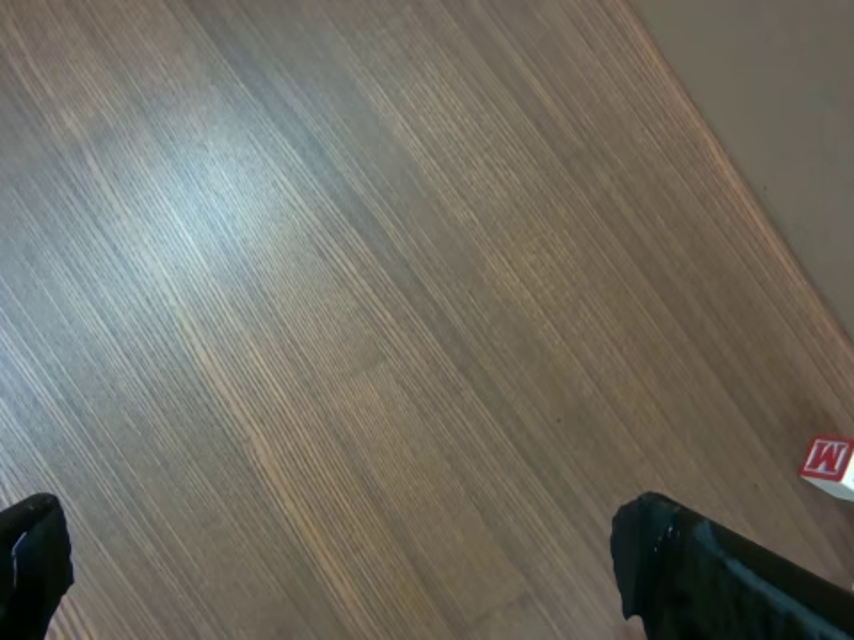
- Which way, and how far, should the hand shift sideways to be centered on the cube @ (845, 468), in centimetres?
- 30.0 centimetres to the right
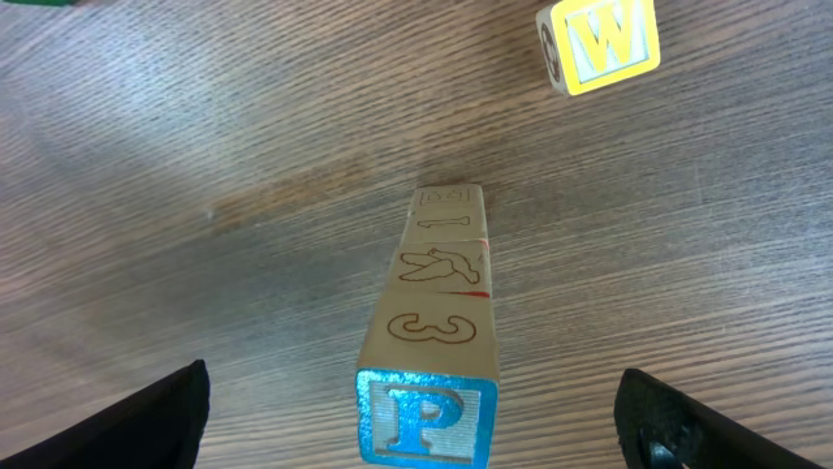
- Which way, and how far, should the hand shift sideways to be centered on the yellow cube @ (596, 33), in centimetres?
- 5.9 centimetres to the right
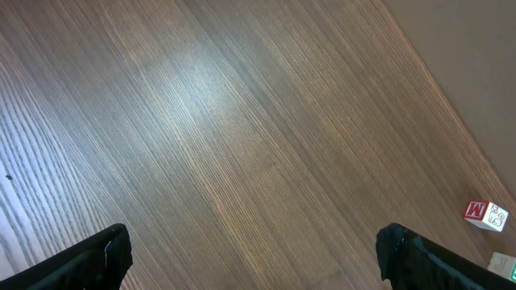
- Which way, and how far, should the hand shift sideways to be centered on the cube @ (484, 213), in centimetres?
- 30.6 centimetres to the right
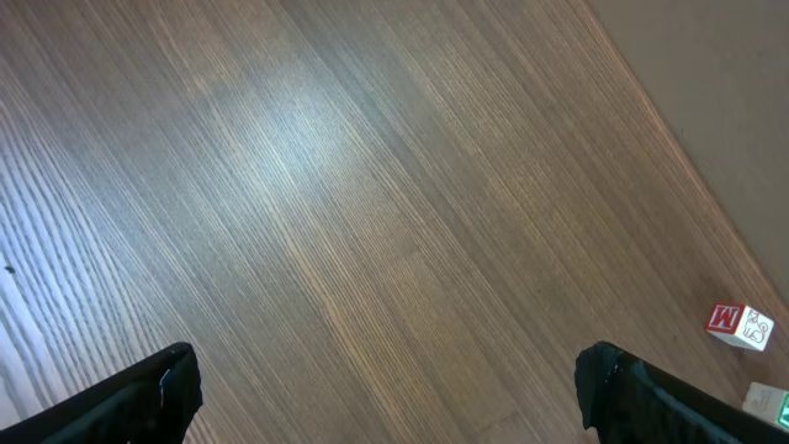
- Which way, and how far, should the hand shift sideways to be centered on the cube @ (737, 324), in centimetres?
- 30.0 centimetres to the right
